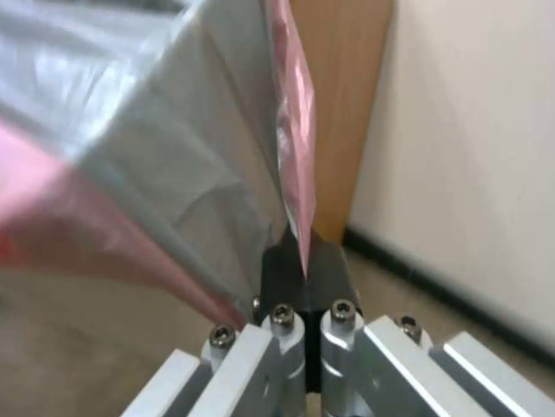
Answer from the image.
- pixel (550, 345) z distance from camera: 22.0 inches
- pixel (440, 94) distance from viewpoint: 21.1 inches
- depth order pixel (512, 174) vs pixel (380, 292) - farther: pixel (380, 292)
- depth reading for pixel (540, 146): 19.0 inches
